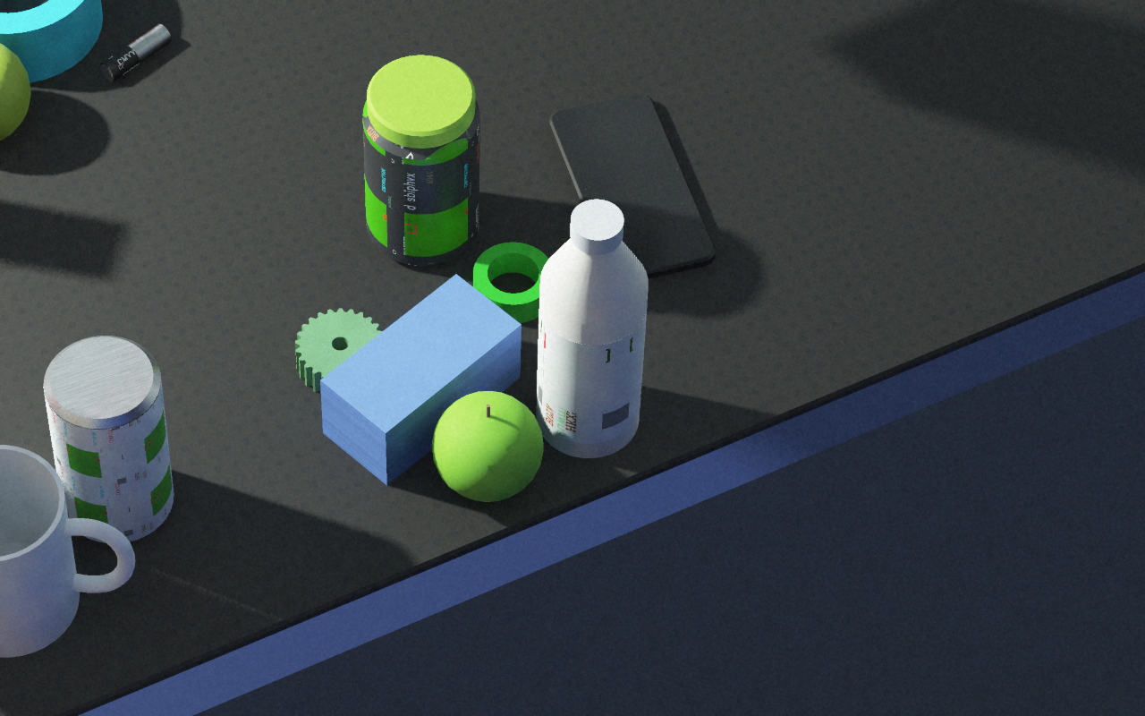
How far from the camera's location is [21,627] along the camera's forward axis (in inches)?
78.84

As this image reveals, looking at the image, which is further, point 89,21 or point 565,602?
point 89,21

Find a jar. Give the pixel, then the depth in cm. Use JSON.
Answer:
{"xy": [421, 160], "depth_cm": 211.9}

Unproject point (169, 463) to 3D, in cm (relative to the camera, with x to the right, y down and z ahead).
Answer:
(-23.4, 6.1, 205.8)

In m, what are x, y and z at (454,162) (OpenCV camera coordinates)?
(-0.071, -0.118, 2.130)

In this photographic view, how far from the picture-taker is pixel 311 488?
2101mm

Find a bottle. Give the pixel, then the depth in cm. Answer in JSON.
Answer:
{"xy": [591, 336], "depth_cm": 202.5}

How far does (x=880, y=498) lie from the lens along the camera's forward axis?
1513 millimetres

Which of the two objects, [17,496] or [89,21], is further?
[89,21]

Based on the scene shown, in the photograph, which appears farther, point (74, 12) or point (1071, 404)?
point (74, 12)

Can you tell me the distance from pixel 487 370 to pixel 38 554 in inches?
12.09

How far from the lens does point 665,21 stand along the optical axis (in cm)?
233.7

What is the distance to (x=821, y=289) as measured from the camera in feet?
7.225

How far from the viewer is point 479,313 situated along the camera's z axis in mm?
2117

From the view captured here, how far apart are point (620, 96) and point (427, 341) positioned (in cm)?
27.6

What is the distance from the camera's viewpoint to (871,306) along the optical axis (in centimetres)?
219.5

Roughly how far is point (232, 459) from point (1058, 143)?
1.898 feet

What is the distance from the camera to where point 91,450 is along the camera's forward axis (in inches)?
78.51

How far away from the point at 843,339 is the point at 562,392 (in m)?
0.204
